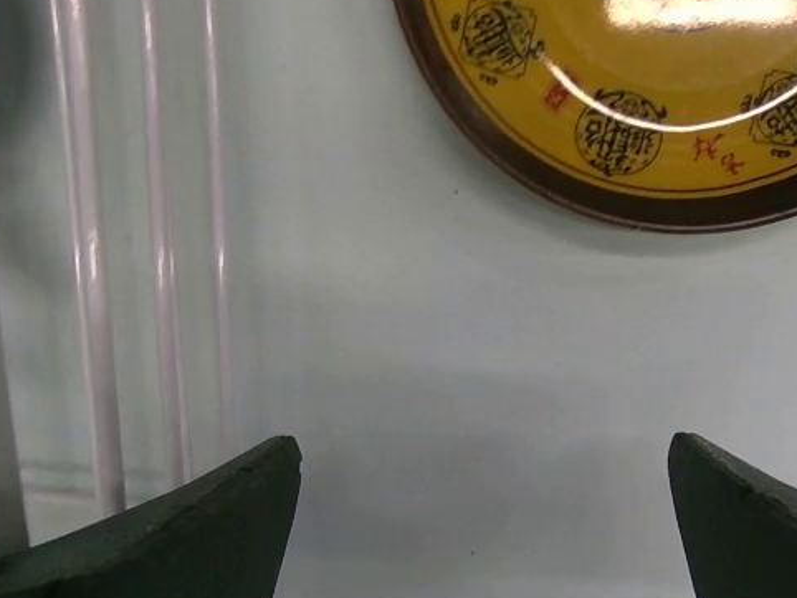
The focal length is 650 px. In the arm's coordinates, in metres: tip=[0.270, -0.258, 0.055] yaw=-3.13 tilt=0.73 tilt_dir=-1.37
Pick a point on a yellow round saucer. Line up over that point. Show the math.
Yellow round saucer: pixel (673, 103)
Where the gripper would land: (512, 406)
Offset right in the picture ≈ 0.045 m
Offset up in the picture ≈ 0.084 m
Picture right, in the arm's axes = (cos(yaw), sin(yaw)) = (cos(-3.13), sin(-3.13)) = (-1.000, -0.012)
Picture up, in the arm's axes = (-sin(yaw), cos(yaw)) = (0.012, -1.000)
Move = offset right × picture right + offset up × picture up = 0.045 × (-1.000, -0.012) + 0.084 × (0.012, -1.000) = (-0.044, -0.085) m
New position = tip + move = (0.270, -0.258) + (-0.044, -0.085) = (0.226, -0.343) m
Length of the move = √((-0.044)² + (-0.085)²) = 0.096 m
Lined up to begin with (within 0.02 m)? 0.096 ≥ 0.02, so no
